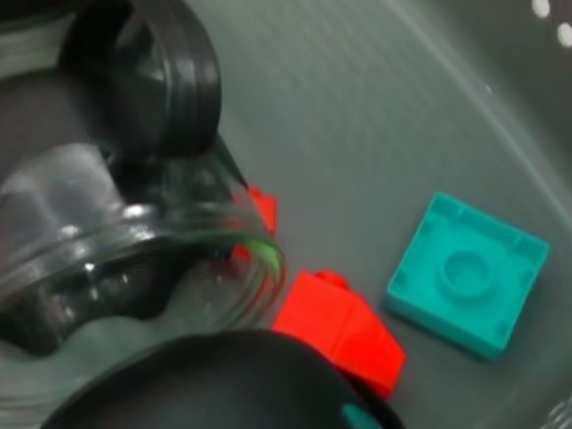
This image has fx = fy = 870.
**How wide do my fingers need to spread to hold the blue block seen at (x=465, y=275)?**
32mm

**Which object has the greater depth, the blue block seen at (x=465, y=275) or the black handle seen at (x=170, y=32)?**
The blue block

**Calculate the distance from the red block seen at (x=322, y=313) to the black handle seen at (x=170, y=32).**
85mm

